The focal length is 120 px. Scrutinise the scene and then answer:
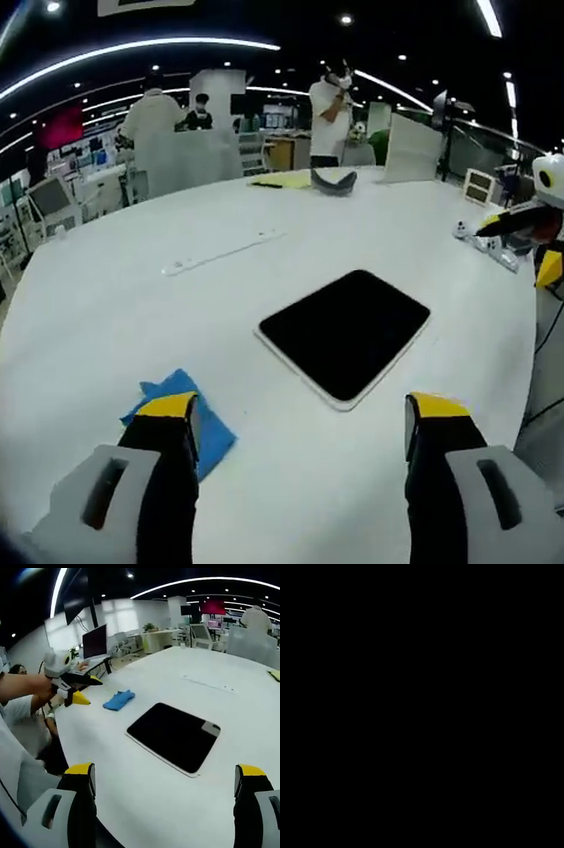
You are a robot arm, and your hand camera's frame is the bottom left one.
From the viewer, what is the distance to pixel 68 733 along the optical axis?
422mm

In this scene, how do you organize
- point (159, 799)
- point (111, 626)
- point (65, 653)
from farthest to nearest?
point (111, 626) > point (65, 653) > point (159, 799)

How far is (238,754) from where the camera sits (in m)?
0.200

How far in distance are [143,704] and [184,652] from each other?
70.5 centimetres

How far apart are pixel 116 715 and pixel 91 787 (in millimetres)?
359

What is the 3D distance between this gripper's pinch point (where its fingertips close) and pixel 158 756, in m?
0.152

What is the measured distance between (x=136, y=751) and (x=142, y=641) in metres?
4.196

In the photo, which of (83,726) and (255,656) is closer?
(83,726)

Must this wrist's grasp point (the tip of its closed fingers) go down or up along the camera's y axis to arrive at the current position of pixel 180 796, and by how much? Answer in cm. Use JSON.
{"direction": "down", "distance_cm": 11.3}

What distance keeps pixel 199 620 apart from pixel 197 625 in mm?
146

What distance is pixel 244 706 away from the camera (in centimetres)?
30.4

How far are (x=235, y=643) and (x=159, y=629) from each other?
3721mm

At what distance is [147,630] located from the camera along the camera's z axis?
3612mm

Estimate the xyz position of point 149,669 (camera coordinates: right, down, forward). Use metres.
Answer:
(0.050, -0.228, 0.708)

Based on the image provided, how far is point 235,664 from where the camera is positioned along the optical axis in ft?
1.856

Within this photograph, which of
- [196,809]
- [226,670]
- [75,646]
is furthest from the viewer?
[75,646]

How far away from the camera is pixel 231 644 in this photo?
0.694 m

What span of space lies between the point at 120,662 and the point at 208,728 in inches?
145.28

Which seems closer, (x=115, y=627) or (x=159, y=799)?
(x=159, y=799)

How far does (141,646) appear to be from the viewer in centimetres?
431.6

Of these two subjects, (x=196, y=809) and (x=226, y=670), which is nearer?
(x=196, y=809)

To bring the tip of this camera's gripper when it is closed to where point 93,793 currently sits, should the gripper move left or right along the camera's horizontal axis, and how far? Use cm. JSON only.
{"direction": "left", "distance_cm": 7.1}

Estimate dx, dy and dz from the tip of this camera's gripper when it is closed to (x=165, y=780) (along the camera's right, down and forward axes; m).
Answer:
(0.017, 0.092, 0.095)

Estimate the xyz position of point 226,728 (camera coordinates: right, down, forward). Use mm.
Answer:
(232, 55, 269)

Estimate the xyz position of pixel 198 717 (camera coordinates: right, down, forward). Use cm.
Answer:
(16.6, 2.7, 32.1)

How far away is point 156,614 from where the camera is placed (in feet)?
15.029

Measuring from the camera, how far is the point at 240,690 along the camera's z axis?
370mm
